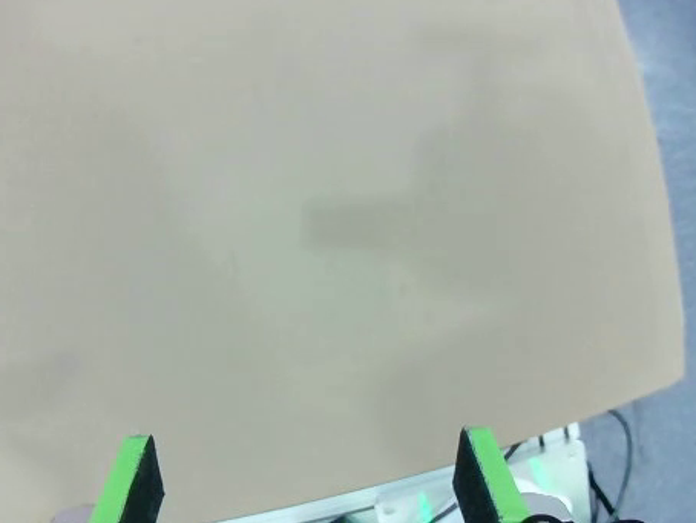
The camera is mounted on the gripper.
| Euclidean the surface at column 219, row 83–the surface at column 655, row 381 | 0.410 metres. |
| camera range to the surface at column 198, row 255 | 0.378 metres. |
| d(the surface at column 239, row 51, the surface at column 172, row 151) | 0.082 metres. |
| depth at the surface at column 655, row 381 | 0.411 metres. |
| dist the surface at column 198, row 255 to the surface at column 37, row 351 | 0.163 metres. |
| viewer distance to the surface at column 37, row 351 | 0.393 metres. |
